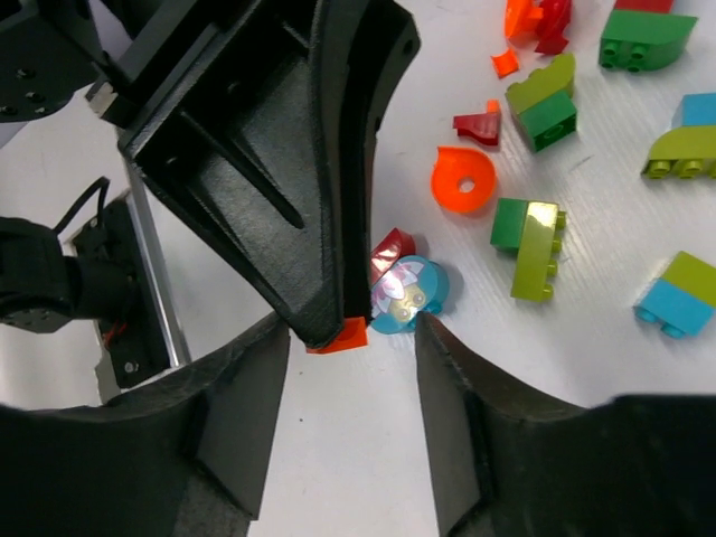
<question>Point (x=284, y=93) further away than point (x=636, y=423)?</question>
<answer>Yes.</answer>
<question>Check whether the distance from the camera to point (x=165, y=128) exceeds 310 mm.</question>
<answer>No.</answer>
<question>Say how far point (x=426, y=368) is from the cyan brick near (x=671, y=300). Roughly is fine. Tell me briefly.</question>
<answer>Estimated: 202 mm.</answer>
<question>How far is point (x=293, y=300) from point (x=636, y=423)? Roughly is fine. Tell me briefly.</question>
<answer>Estimated: 106 mm.</answer>
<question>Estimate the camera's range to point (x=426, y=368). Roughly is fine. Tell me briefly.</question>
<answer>Roughly 116 mm.</answer>
